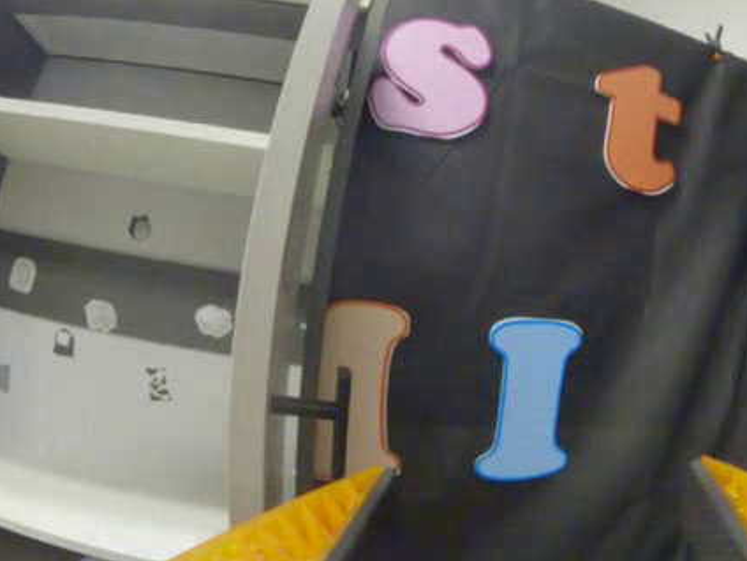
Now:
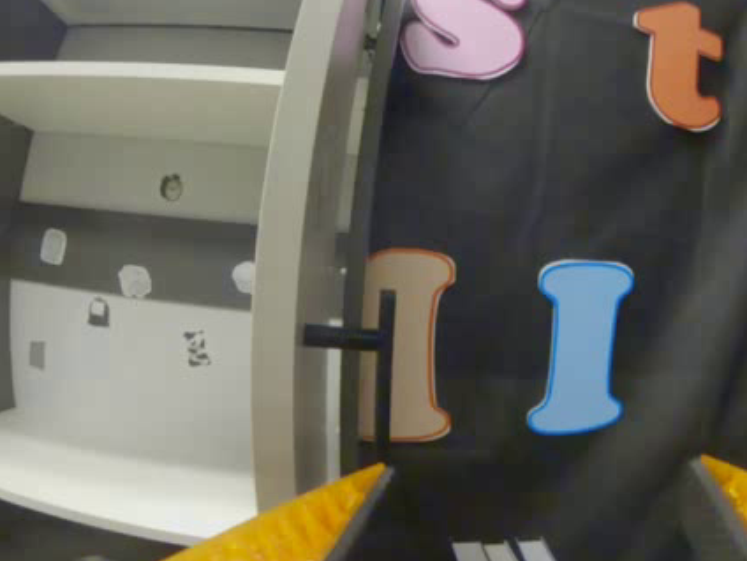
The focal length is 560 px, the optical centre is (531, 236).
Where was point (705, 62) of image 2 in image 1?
[663, 127]
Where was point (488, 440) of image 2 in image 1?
[436, 484]
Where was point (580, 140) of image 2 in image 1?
[536, 200]
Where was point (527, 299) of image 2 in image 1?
[478, 353]
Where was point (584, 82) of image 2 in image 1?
[543, 143]
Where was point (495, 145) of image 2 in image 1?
[454, 204]
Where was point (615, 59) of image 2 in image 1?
[575, 122]
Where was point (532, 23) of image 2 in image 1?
[497, 84]
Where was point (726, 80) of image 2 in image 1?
[683, 144]
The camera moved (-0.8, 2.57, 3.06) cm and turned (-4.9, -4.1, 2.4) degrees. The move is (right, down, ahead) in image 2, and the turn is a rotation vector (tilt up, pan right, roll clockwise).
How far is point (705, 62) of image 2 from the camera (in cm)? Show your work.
In image 1: (663, 127)
Lens distortion: too large to triangulate
Estimated depth ≈ 93.1 cm
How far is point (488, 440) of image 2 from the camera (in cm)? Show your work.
In image 1: (436, 484)
Lens distortion: too large to triangulate
Estimated depth ≈ 81.7 cm
